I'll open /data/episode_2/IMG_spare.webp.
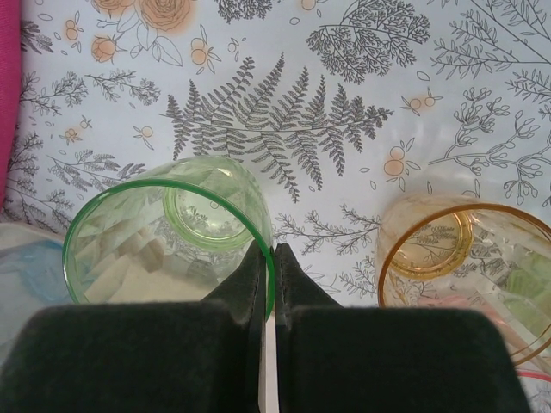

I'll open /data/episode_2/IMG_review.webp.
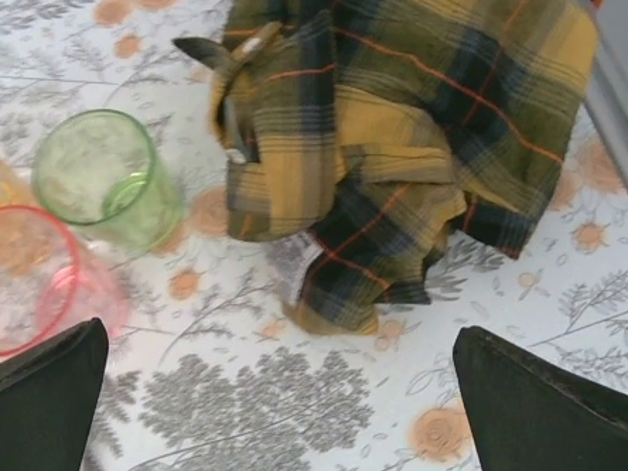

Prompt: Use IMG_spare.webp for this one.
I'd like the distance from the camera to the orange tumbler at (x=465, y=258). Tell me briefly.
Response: The orange tumbler at (x=465, y=258) is at a depth of 23.5 cm.

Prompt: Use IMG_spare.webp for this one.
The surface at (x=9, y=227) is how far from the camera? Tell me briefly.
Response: From the lens, the surface at (x=9, y=227) is about 27.7 cm away.

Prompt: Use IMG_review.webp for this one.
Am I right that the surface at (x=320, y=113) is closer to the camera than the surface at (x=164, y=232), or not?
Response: Yes.

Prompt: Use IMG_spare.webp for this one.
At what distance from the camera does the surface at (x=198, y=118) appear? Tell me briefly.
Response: In camera coordinates, the surface at (x=198, y=118) has a depth of 24.4 cm.

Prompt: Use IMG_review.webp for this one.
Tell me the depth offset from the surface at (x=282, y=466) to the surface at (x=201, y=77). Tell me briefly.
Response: The extra depth of the surface at (x=201, y=77) over the surface at (x=282, y=466) is 9.4 cm.

